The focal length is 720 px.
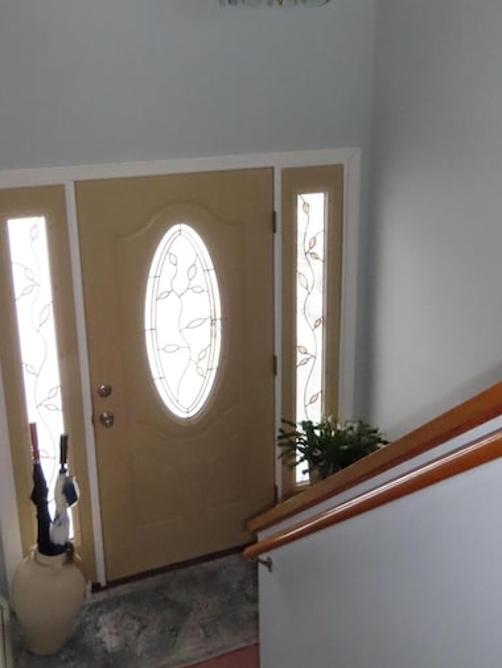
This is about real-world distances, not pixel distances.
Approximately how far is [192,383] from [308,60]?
1.60 metres

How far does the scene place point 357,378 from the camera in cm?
378

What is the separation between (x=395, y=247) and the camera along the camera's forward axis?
3.28 meters

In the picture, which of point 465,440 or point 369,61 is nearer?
point 465,440

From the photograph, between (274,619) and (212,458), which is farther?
(212,458)

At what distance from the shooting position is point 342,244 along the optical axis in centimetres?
348

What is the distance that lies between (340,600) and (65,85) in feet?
6.88

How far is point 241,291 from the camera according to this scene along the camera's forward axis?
3.38 meters

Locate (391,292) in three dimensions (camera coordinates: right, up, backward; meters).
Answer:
(0.67, 0.20, -3.38)

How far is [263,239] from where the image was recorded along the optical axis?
11.0 feet

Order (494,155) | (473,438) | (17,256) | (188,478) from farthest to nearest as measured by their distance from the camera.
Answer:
(188,478) → (17,256) → (494,155) → (473,438)

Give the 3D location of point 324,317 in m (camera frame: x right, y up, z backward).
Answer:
(0.37, 0.09, -3.62)

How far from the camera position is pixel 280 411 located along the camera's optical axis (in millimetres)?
3701

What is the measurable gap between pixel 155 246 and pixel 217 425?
0.98m

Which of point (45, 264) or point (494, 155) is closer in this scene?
point (494, 155)

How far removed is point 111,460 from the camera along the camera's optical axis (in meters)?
3.47

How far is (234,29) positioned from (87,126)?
2.42 ft

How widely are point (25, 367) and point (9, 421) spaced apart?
0.25 meters

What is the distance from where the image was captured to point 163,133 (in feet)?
9.74

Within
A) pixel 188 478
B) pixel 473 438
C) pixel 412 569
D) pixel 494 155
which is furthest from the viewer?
pixel 188 478

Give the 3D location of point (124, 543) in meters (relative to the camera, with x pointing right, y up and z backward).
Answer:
(-0.62, -1.01, -3.66)

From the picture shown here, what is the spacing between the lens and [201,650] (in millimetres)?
3456

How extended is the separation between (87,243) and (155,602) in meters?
1.80
